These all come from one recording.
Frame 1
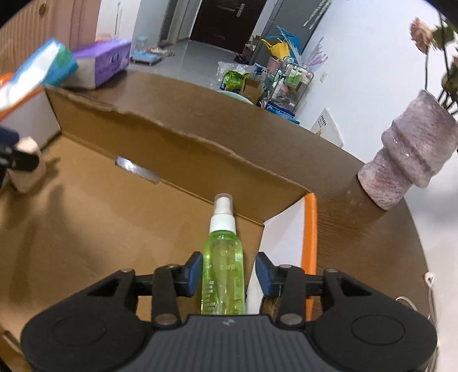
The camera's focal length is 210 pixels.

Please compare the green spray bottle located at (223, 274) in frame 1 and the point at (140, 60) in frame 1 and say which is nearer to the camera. The green spray bottle located at (223, 274) in frame 1.
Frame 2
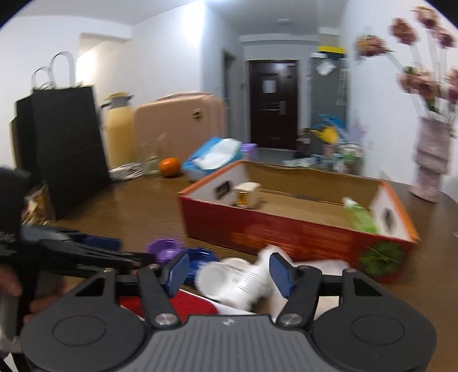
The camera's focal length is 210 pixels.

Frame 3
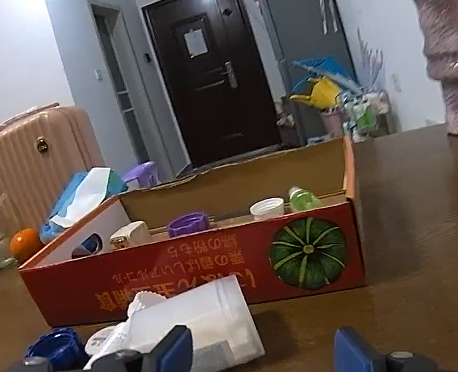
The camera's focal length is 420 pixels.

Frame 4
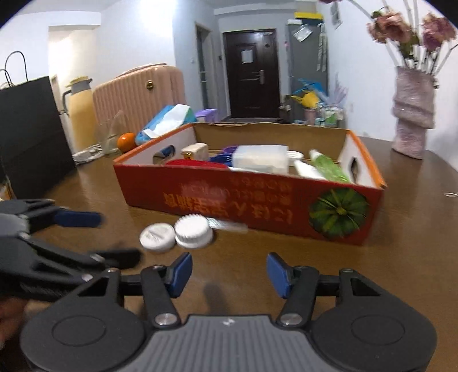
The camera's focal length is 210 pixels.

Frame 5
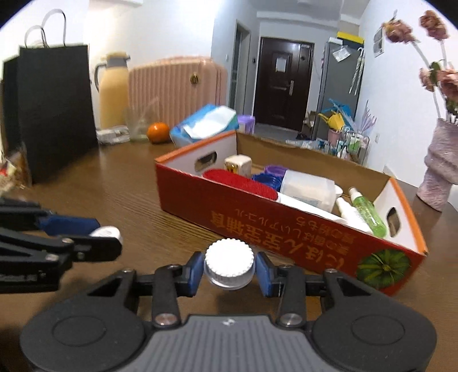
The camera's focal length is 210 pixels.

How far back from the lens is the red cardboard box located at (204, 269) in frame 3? ~32.5 cm.
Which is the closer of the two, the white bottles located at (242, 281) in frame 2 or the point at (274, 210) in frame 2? The white bottles located at (242, 281) in frame 2.
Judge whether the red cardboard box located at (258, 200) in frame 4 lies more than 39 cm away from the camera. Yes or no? No.
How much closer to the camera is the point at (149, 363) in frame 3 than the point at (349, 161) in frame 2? 169.4 cm.
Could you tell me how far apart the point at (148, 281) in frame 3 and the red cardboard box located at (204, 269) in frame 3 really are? ~5.3 cm.
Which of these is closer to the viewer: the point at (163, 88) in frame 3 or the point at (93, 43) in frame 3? The point at (93, 43) in frame 3.
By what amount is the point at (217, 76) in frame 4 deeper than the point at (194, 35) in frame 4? ~119.3 cm.
